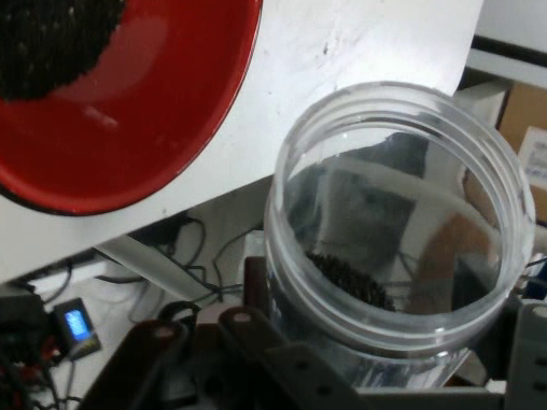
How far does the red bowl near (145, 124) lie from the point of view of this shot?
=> about 0.295m
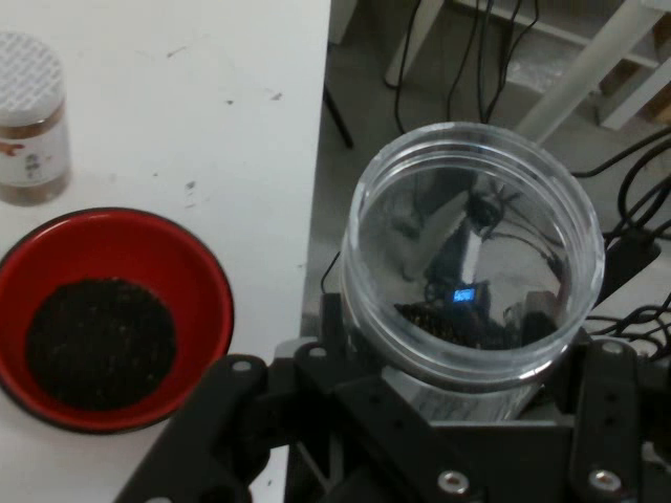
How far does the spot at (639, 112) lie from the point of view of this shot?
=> about 1.589m
